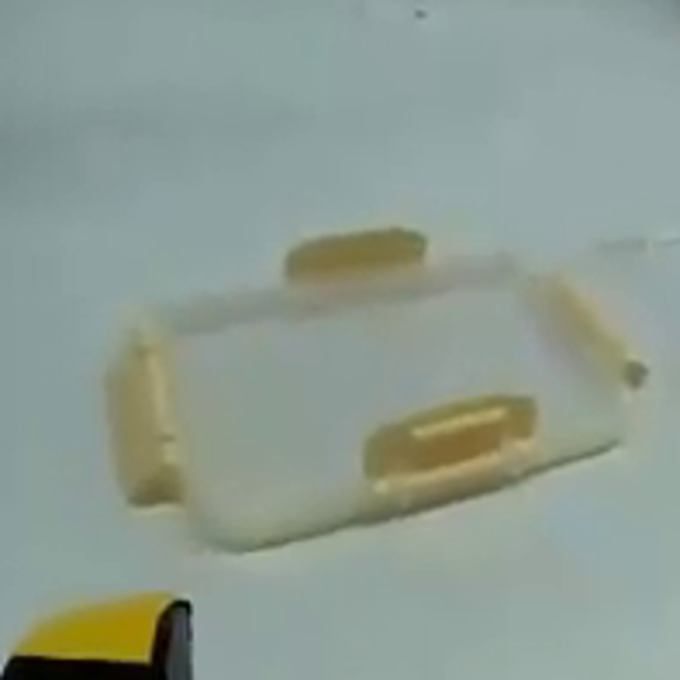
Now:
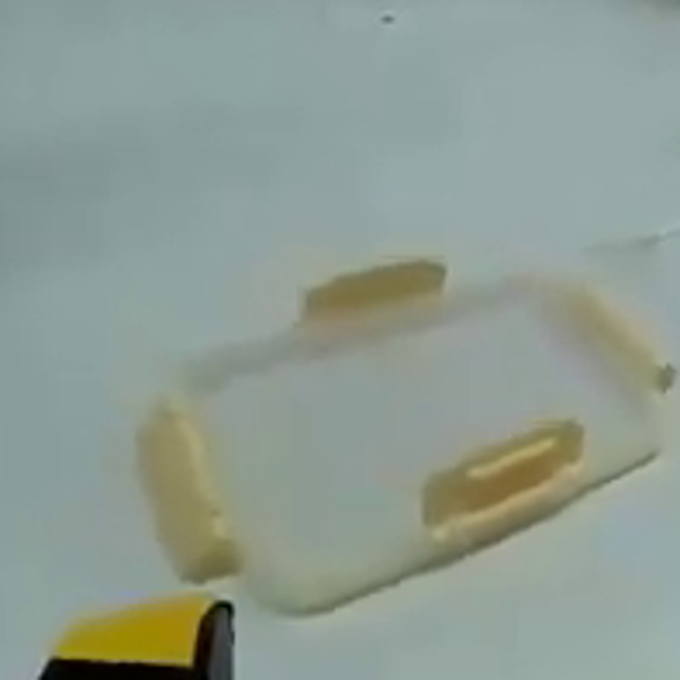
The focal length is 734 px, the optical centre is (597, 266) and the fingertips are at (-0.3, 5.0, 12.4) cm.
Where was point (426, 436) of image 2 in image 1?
[380, 397]
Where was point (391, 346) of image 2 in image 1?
[369, 314]
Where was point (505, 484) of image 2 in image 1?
[449, 449]
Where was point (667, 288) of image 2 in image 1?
[654, 290]
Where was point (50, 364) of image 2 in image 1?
[38, 294]
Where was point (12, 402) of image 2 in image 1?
out of view
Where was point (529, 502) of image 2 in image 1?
[477, 471]
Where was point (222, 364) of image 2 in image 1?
[203, 312]
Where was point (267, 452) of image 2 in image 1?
[229, 395]
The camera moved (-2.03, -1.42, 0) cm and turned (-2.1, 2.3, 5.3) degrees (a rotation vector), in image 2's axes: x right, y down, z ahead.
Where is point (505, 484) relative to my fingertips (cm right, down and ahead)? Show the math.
In image 1: (449, 449)
Lens distortion: small
Without the rotation = (449, 449) rotated by (2.1, -2.3, -5.3) degrees = (436, 436)
Shift in x = 436 − 505 = -69 px
Pixels from centre = 436 − 597 = -161 px
Depth = (focal length × move right − pixels from centre × move ahead) ÷ shift = (734 × (-2.03) − (-161) × 0) ÷ (-69) = (-1490.02 − 0) ÷ (-69) = -1490.02 ÷ (-69) = 21.6 cm
Right of the camera ≈ -2.8 cm
Down from the camera ≈ 6.7 cm
From the fingertips = (right, down, depth) − fingertips = (-2.8, 6.7, 21.6) − (-0.3, 5.0, 12.4) = (-2.5, 1.7, 9.2) cm
Would the fingertips close on that exact spot? no
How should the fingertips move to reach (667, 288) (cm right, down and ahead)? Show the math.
In image 1: (654, 290)
Lens distortion: small
Without the rotation = (654, 290) rotated by (2.1, -2.3, -5.3) degrees = (625, 259)
Shift in x = 625 − 667 = -42 px
Pixels from centre = 625 − 597 = 28 px
Depth = (focal length × move right − pixels from centre × move ahead) ÷ shift = (734 × (-2.03) − 28 × 0) ÷ (-42) = (-1490.02 − 0) ÷ (-42) = -1490.02 ÷ (-42) = 35.5 cm
Right of the camera = (x − centre x) × depth ÷ focal length = (667 − 597) × 35.5 ÷ 734 = 3.4 cm
Down from the camera = (y − centre y) × depth ÷ focal length = (288 − 266) × 35.5 ÷ 734 = 1.1 cm
From the fingertips = (right, down, depth) − fingertips = (3.4, 1.1, 35.5) − (-0.3, 5.0, 12.4) = (3.7, -3.9, 23.1) cm
Would the fingertips close on that exact spot? no
